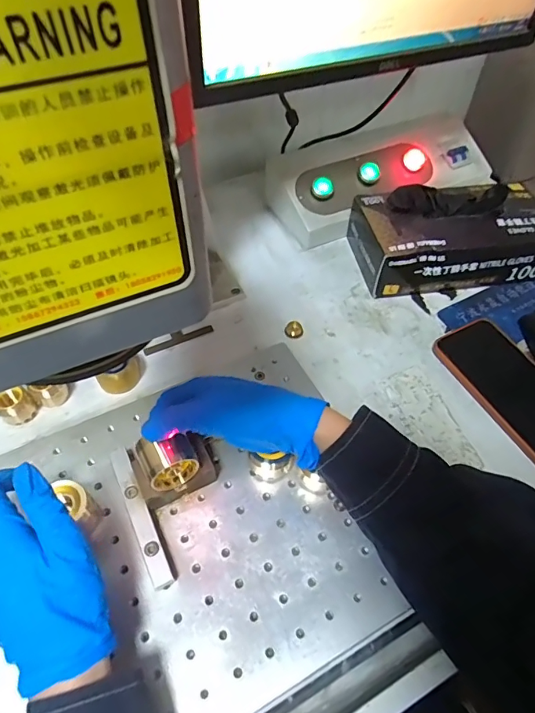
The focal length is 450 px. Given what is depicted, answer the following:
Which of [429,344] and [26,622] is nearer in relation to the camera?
[26,622]

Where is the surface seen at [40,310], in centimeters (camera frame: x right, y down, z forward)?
(-5.2, -1.1, 10.2)

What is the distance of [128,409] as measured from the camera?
1.424ft

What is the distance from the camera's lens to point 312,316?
517 millimetres

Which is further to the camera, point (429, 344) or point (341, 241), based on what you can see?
point (341, 241)

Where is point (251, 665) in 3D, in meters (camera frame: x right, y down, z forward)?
(-0.011, 0.213, 0.308)

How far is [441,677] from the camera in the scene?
13.04 inches

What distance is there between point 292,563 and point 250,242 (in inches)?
15.81

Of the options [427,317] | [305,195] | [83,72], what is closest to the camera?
[83,72]

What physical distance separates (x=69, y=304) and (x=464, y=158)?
0.678 meters

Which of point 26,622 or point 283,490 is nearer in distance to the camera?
point 26,622

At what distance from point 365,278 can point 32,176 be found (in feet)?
1.662

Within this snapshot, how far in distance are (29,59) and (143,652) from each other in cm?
35.3

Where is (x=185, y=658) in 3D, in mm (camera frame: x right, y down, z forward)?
(-57, 209, 309)

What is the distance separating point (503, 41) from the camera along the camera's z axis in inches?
20.30

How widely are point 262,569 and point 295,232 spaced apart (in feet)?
1.387

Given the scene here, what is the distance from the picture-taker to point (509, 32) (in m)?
0.493

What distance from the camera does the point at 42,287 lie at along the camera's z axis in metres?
0.098

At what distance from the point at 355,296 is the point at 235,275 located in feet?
0.492

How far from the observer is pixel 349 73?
0.456m

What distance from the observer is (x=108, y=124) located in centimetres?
7.9

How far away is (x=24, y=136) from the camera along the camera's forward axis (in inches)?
2.93

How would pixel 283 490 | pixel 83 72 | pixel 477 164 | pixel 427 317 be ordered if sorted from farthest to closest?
1. pixel 477 164
2. pixel 427 317
3. pixel 283 490
4. pixel 83 72
